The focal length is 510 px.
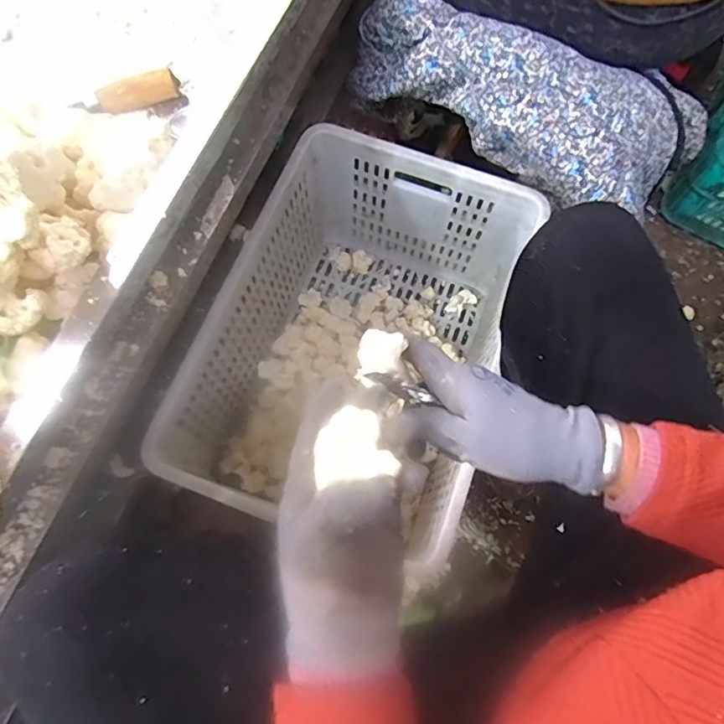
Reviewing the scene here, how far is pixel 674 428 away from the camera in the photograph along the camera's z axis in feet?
1.052

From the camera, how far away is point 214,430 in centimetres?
72.5

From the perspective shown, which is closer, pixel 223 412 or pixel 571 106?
pixel 571 106

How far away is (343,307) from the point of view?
0.894 metres

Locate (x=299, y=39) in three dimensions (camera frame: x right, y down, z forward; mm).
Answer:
(-76, -392, 620)

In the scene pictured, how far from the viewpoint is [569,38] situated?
0.614m

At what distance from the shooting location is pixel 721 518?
0.295 m

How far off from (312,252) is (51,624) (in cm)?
71.3

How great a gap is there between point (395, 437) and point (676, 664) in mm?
179

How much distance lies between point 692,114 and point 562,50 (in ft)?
0.722

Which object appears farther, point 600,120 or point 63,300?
point 600,120

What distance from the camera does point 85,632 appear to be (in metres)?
0.298

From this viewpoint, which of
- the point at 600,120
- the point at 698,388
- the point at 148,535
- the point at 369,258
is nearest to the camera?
the point at 698,388

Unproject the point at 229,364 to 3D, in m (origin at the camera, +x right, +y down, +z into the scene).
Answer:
(-0.183, 0.003, 0.702)

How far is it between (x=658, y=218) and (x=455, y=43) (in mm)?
593

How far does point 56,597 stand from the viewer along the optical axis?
1.015 feet

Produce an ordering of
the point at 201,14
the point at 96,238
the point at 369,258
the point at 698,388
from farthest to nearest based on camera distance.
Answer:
1. the point at 369,258
2. the point at 201,14
3. the point at 96,238
4. the point at 698,388

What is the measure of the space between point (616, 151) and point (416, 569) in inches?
19.79

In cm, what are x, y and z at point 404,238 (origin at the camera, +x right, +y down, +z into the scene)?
(7.2, -21.1, 86.8)

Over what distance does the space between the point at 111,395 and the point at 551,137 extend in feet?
1.743

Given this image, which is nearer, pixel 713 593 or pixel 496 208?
pixel 713 593

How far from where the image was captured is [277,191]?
692mm

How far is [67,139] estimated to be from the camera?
52.7cm
